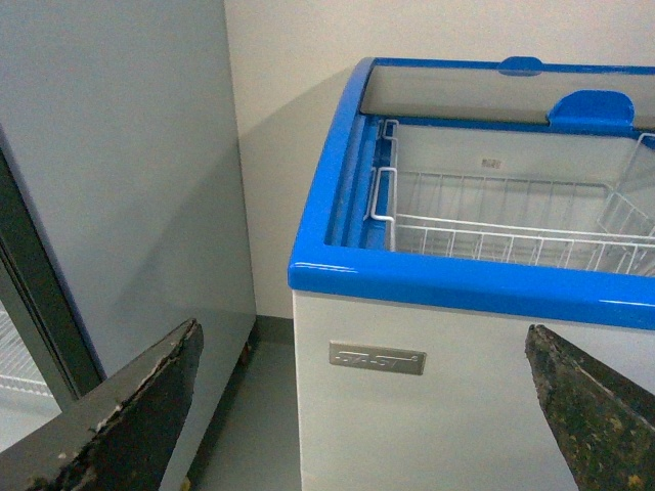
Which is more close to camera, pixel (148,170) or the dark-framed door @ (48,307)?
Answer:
The dark-framed door @ (48,307), it seems.
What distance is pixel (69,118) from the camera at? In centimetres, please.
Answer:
Estimated at 42.7 cm.
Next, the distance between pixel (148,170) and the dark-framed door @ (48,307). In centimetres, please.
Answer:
My estimate is 23.2 cm.
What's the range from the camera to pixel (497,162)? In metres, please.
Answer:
Roughly 0.740 m from the viewpoint.
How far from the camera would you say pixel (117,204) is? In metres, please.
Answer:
Approximately 0.516 m.
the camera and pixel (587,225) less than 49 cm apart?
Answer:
No
